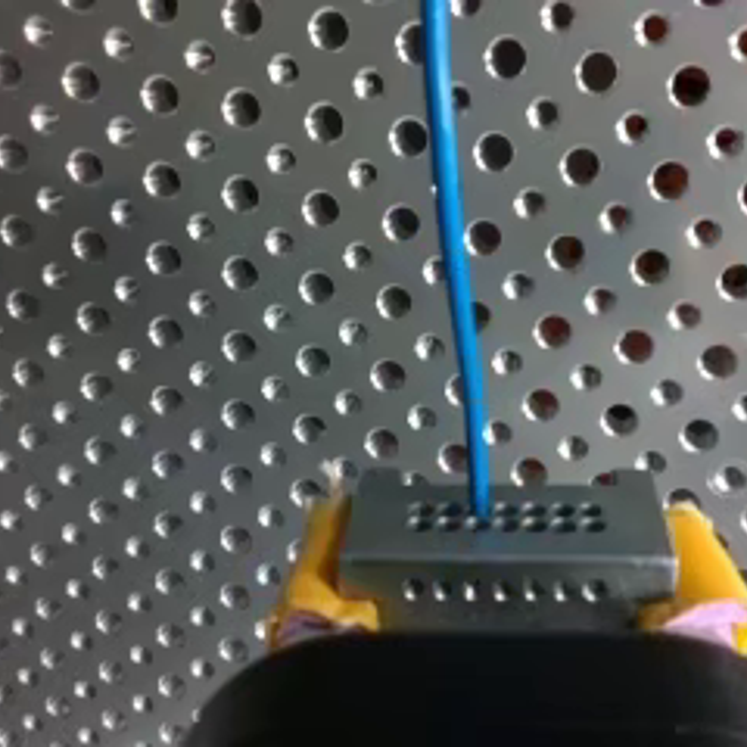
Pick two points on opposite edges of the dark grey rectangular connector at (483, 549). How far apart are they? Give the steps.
Physical size ≈ 4.1 cm
Edges: (343, 549), (670, 549)
Size in pixels = 670 - 343 = 327 px
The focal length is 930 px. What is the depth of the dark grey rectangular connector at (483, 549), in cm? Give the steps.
Depth = focal length * physical size / size in pixels = 930 * 4.1 / 327 = 11.7 cm
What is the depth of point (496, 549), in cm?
11.6
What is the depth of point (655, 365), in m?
0.228
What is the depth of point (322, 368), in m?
0.247
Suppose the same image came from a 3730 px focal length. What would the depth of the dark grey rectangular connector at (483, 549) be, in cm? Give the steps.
Depth = focal length * physical size / size in pixels = 3730 * 4.1 / 327 = 46.8 cm
